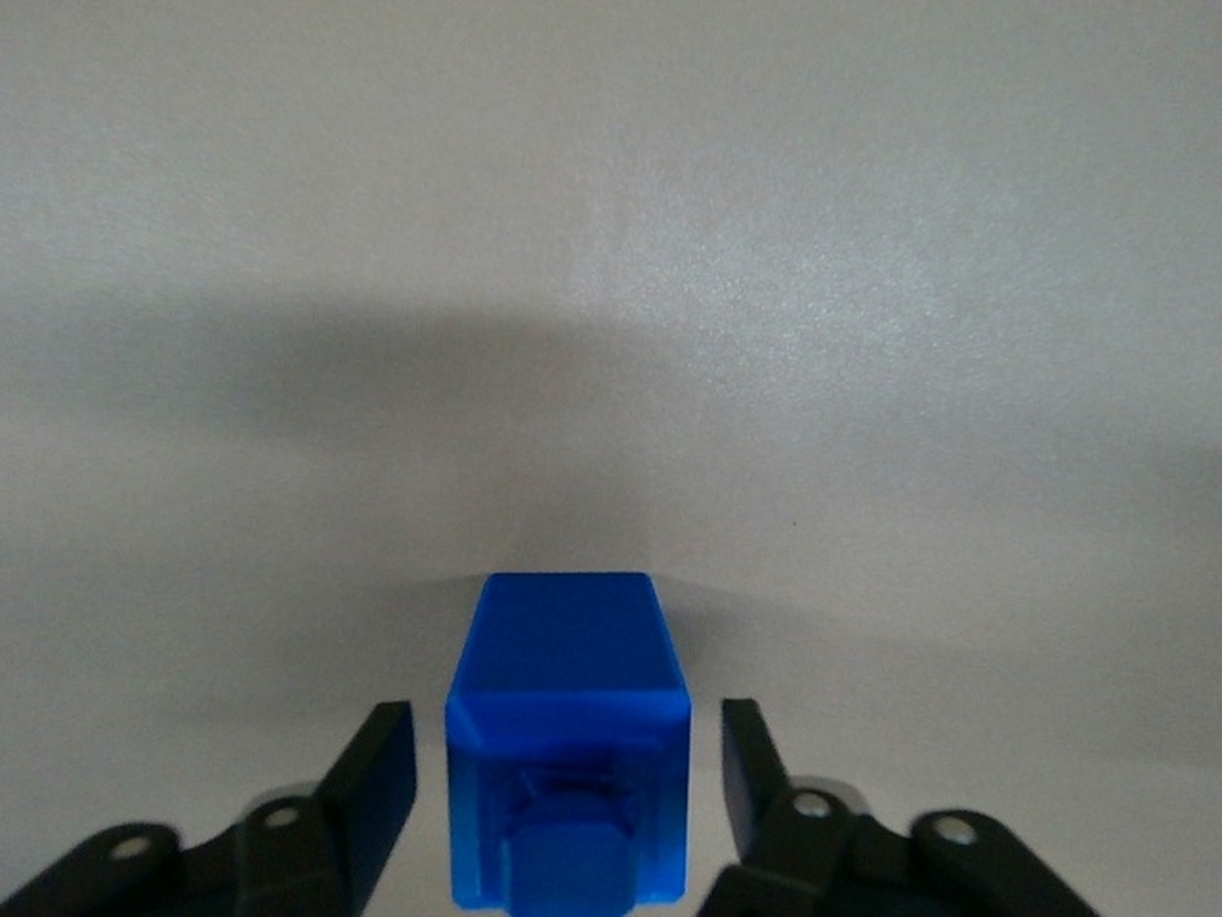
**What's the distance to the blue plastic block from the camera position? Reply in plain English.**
In camera coordinates, the blue plastic block has a depth of 5.3 inches.

